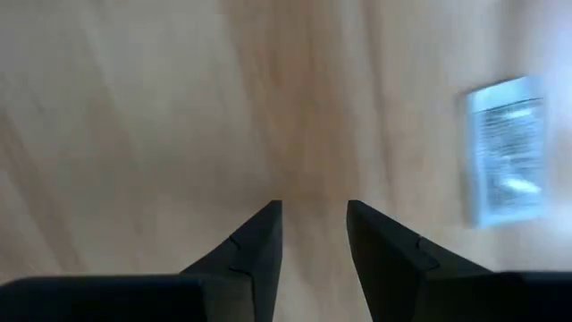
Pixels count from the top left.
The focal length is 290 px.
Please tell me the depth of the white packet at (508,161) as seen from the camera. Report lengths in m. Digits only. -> 0.123
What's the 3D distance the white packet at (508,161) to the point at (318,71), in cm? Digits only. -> 9.2
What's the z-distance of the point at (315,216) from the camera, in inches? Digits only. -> 4.7
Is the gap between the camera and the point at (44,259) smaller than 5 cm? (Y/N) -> N
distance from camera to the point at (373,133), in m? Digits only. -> 0.111
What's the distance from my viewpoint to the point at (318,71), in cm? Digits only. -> 10.1
